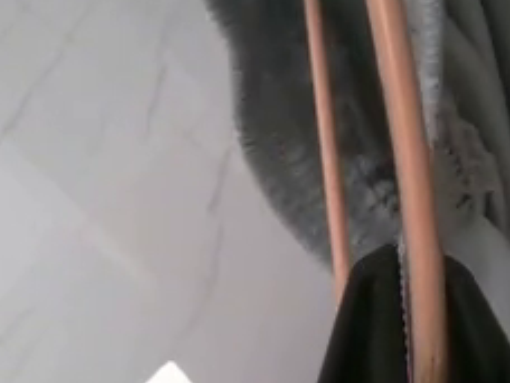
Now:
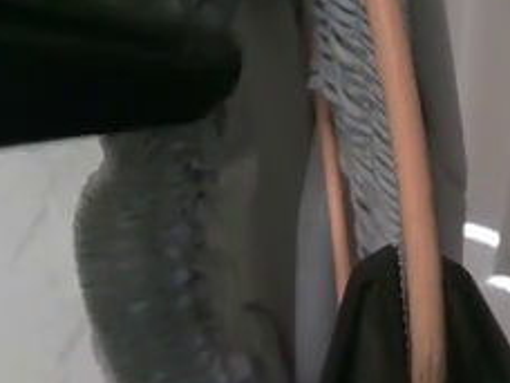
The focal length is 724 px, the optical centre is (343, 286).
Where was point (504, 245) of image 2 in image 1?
out of view
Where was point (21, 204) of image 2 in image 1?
[141, 69]
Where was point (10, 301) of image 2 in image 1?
[155, 165]
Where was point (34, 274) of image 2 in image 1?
[170, 135]
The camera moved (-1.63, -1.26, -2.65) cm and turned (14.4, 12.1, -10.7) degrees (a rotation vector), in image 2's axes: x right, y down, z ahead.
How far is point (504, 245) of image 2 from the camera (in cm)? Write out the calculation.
Same point in image 1: out of view, so can't triangulate
Estimated depth ≈ 157.8 cm
